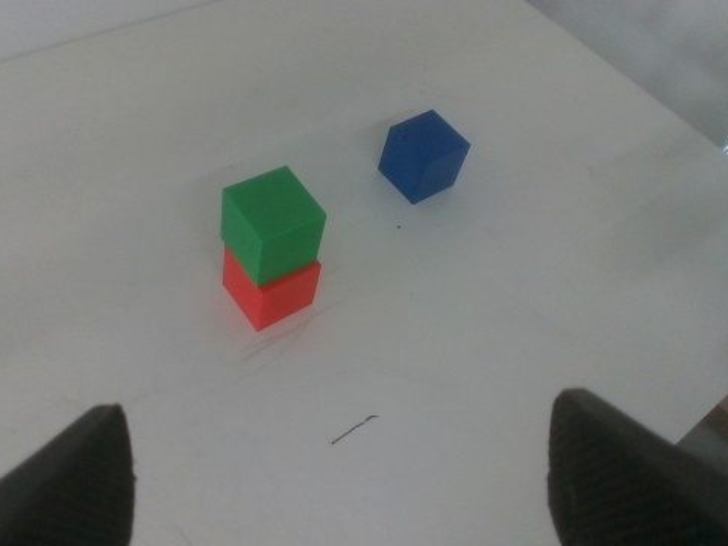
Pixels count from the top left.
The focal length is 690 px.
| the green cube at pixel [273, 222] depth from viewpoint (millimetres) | 436 |
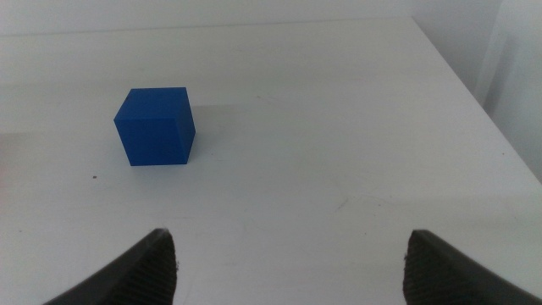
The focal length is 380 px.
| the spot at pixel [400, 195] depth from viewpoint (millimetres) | 309 |
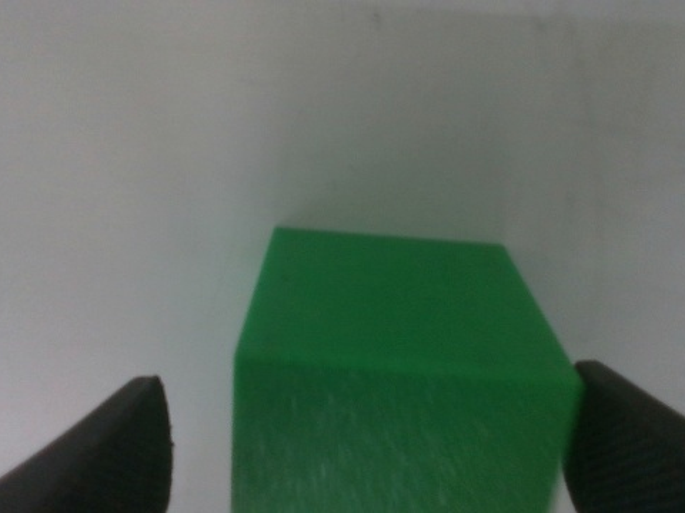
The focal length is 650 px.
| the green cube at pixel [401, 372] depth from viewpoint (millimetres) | 97 |
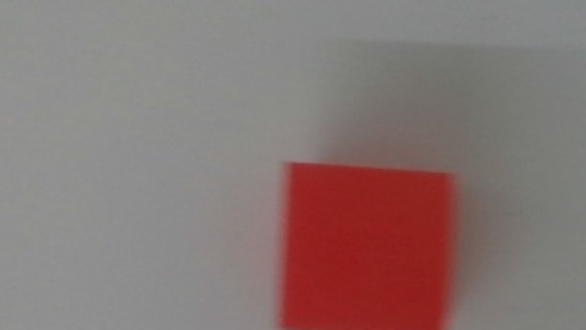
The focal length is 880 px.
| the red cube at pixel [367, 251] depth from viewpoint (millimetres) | 253 |
